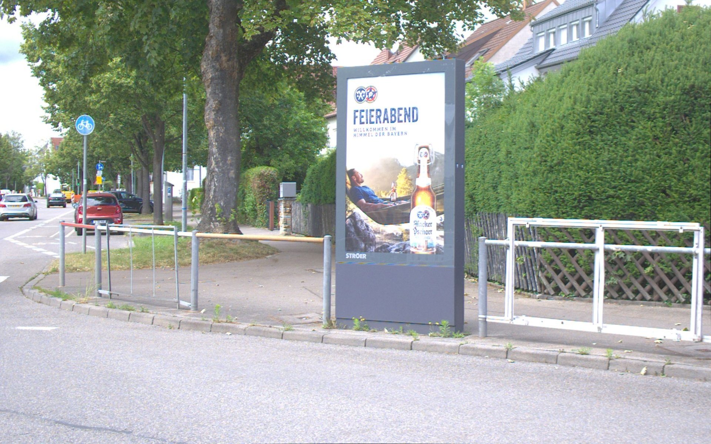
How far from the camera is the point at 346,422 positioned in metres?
8.29

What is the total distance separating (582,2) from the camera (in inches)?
2200

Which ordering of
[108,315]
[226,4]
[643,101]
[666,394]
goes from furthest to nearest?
[226,4], [108,315], [643,101], [666,394]

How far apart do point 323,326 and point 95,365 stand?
103 inches

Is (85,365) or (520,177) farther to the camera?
(520,177)

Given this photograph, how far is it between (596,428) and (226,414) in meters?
2.46

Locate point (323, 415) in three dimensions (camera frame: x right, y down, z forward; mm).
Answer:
(-199, 1323, 8524)

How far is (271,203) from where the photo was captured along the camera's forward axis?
4410cm

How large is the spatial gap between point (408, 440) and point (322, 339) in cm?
458

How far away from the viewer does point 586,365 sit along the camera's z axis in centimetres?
1047

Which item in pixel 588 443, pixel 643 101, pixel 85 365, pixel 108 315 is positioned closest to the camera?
pixel 588 443

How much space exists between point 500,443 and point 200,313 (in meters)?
6.95

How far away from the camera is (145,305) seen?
49.3 ft

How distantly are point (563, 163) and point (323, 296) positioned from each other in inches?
134

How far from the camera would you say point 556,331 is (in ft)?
39.8

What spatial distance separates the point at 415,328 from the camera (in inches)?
479

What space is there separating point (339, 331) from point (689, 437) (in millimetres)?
5250

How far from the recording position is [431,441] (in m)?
7.67

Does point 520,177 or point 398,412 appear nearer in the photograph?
point 398,412

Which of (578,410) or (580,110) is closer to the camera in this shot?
(578,410)

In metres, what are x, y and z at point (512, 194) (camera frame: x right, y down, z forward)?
(1.99, -0.29, 15.84)

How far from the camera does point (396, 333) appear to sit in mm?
12155

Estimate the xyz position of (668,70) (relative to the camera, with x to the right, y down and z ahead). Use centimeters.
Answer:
(343, -159, 1378)
